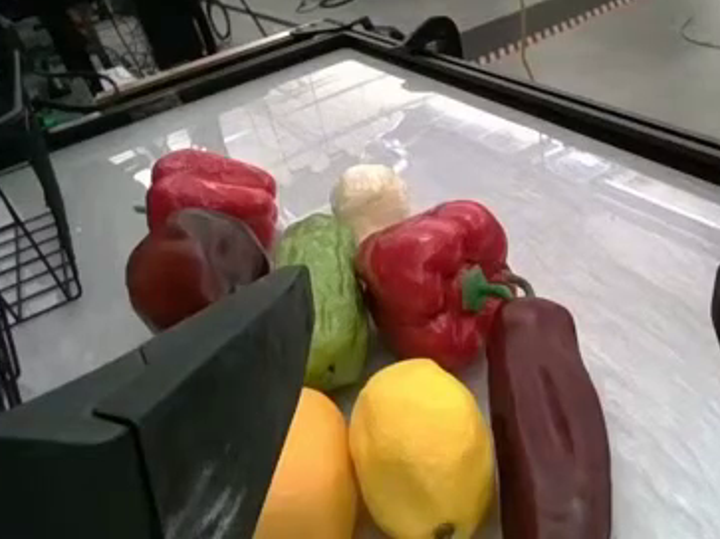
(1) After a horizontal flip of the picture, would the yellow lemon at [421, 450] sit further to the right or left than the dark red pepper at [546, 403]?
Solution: right
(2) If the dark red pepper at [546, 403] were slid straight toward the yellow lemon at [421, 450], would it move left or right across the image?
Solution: left
